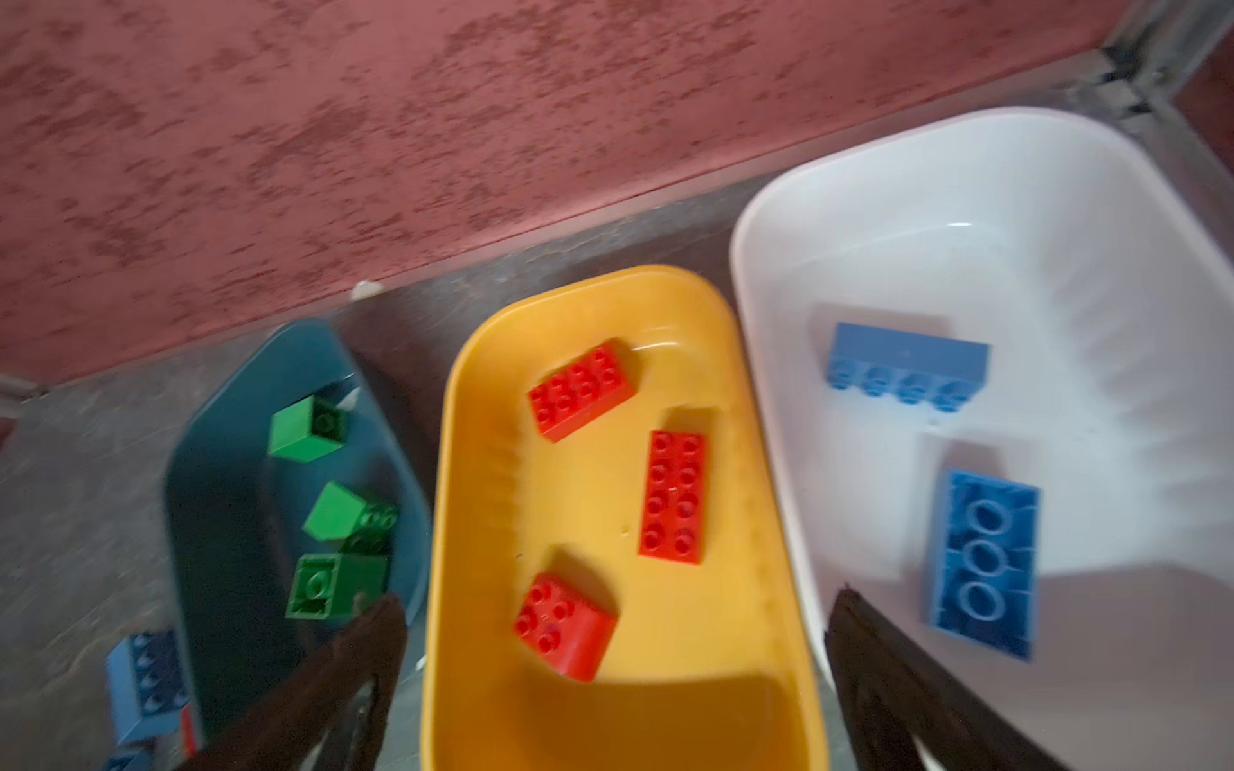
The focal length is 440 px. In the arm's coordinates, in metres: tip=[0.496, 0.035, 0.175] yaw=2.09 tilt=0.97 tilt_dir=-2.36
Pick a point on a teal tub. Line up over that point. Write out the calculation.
Teal tub: at (220, 509)
Where the gripper would land: (710, 610)
Error right in the picture ≈ -0.347 m
Error up in the picture ≈ 0.064 m
Picture right, in the arm's axes = (cos(yaw), sin(yaw)) = (cos(2.09), sin(2.09)) = (-0.496, 0.868)
Picture up, in the arm's axes = (-sin(yaw), cos(yaw)) = (-0.868, -0.496)
Move = error right × picture right + error up × picture up = -0.347 × (-0.496, 0.868) + 0.064 × (-0.868, -0.496) = (0.117, -0.333) m
Target = tip + move = (0.496, 0.035) + (0.117, -0.333) = (0.613, -0.298) m
Length of the move = √(0.117² + (-0.333)²) = 0.353 m
Lined up before moving (within 0.02 m)? 0.353 ≥ 0.02, so no
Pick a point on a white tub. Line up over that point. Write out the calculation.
White tub: at (1001, 232)
Where the gripper would land: (710, 610)
Error right in the picture ≈ 0.178 m
Error up in the picture ≈ 0.172 m
Picture right, in the arm's axes = (cos(yaw), sin(yaw)) = (cos(2.09), sin(2.09)) = (-0.496, 0.868)
Picture up, in the arm's axes = (-sin(yaw), cos(yaw)) = (-0.868, -0.496)
Move = error right × picture right + error up × picture up = 0.178 × (-0.496, 0.868) + 0.172 × (-0.868, -0.496) = (-0.238, 0.069) m
Target = tip + move = (0.496, 0.035) + (-0.238, 0.069) = (0.258, 0.104) m
Length of the move = √((-0.238)² + 0.069²) = 0.248 m
Lined up before moving (within 0.02 m)? 0.248 ≥ 0.02, so no
